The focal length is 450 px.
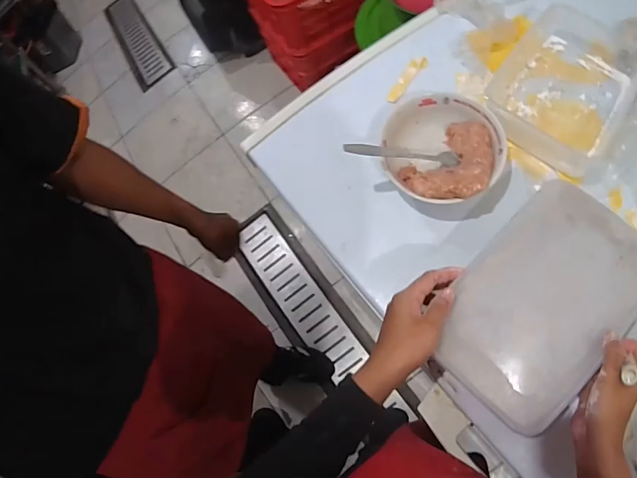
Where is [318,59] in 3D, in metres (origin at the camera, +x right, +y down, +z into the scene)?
(-0.014, -0.625, 1.469)

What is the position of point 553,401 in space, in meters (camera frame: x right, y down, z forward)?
(0.209, 0.147, 0.342)

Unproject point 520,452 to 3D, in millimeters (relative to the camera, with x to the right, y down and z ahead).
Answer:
(216, 235, 411)

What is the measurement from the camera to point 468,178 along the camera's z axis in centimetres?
45.9

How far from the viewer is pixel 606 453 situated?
0.293 meters

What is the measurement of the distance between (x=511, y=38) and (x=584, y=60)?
11.9 cm

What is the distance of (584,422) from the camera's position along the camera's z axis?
0.323 meters

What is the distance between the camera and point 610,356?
1.061 feet

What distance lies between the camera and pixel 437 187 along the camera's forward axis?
47.7cm

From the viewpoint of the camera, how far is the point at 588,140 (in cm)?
50.2

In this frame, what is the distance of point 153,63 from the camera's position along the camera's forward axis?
2.032 m

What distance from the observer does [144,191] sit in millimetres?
617

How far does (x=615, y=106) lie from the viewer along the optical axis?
0.508 meters

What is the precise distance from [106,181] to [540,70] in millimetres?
632
